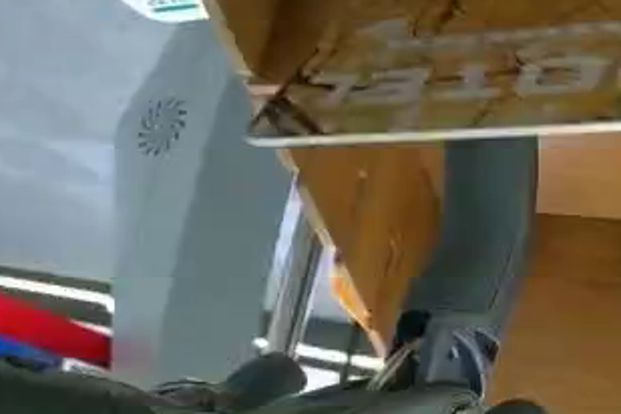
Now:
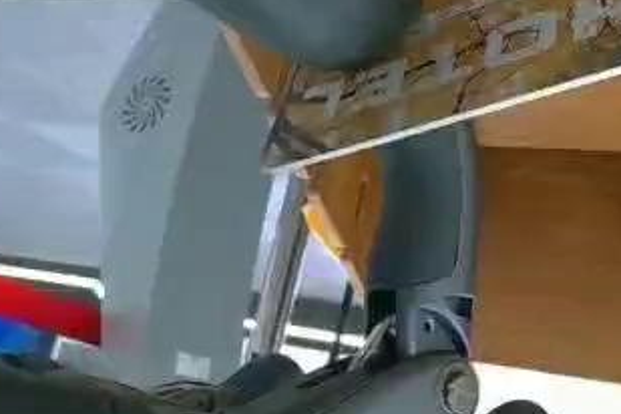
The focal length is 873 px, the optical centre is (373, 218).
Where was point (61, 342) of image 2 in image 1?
[70, 364]
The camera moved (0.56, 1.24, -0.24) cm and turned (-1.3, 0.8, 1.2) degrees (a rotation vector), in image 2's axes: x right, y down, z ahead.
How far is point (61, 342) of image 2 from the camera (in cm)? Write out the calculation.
Same point in image 1: (70, 364)
Lens distortion: small
With the camera's turn undone = (70, 364) rotated by (1.3, -0.8, -1.2) degrees = (60, 351)
Disparity in y = 351 - 342 = 9 px, too small to triangulate
Depth ~ 112.2 cm
